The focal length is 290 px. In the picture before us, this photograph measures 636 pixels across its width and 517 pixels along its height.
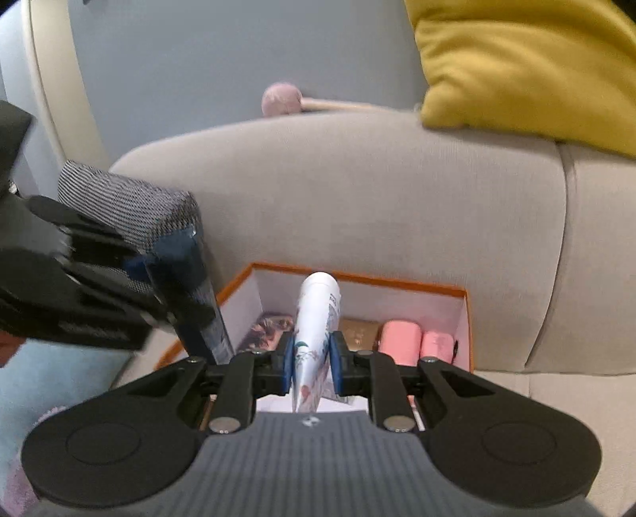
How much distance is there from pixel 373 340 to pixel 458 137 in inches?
10.21

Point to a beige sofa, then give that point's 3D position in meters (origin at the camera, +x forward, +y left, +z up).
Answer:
[357,198], at (0.318, -0.057, 0.085)

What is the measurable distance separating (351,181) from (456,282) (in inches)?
6.61

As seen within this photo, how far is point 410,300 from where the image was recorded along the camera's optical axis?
1.037 ft

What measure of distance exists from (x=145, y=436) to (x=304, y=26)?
0.519 metres

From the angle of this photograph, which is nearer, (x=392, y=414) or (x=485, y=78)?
(x=392, y=414)

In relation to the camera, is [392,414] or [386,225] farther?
[386,225]

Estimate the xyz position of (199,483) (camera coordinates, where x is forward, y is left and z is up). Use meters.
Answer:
(0.036, 0.018, -0.035)

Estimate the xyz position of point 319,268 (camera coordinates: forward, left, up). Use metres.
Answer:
(0.373, -0.016, 0.006)

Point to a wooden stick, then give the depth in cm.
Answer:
(280, 99), 42.2 cm

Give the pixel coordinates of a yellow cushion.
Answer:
[528,67]

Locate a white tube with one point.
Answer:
[315, 318]

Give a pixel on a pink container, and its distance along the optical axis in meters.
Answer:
(399, 341), 0.323 meters

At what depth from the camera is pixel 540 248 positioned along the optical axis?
235mm

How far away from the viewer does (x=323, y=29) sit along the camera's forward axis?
332 millimetres

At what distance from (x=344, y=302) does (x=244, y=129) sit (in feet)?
0.935

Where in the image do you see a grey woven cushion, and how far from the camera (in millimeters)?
(131, 207), 349 millimeters

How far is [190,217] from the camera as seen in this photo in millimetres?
374

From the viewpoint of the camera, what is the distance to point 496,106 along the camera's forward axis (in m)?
0.213

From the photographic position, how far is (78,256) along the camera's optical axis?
158 millimetres

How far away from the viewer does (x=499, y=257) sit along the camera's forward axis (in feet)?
0.863

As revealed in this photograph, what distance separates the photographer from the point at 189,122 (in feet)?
1.689

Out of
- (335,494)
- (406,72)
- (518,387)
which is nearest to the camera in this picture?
(335,494)
